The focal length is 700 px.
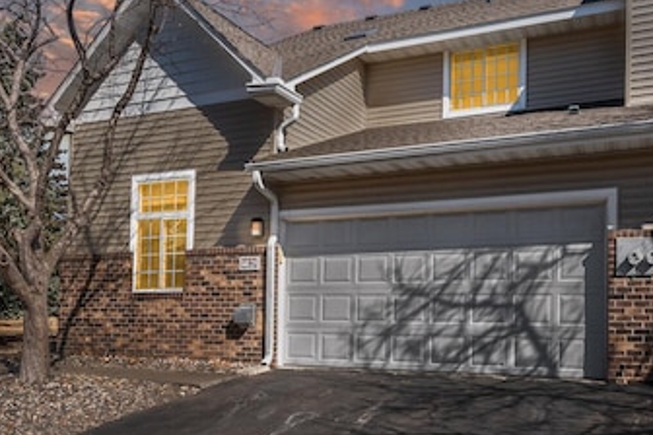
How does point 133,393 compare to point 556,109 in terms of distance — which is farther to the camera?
point 556,109

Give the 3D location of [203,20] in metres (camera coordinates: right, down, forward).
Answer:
(-2.12, -3.41, 11.95)

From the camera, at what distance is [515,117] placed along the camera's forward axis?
36.0 feet

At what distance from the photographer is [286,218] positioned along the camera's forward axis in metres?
11.2

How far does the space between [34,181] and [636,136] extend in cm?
778

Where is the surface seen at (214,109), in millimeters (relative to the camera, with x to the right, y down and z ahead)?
(-1943, -1894, 12172)

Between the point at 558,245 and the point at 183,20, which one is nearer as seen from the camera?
the point at 558,245

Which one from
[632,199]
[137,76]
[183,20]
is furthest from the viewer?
[183,20]

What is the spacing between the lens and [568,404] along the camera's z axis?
725 centimetres

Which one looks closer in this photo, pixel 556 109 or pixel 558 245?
pixel 558 245

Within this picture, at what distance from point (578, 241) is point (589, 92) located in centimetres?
349

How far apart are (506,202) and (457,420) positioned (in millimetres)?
3529

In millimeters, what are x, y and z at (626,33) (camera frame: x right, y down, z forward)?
(4543, -2779, 10272)

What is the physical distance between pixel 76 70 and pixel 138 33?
1.37m

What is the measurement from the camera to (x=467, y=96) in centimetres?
1237

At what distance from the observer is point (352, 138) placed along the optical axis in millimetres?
11884

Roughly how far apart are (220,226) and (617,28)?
7.39 metres

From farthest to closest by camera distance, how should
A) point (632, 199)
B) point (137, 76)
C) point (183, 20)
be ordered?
point (183, 20), point (137, 76), point (632, 199)

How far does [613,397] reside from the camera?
754 cm

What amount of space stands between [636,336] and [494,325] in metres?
1.83

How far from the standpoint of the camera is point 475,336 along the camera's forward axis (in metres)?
9.63

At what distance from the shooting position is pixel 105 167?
33.0ft

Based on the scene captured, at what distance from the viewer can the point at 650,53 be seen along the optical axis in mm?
9951
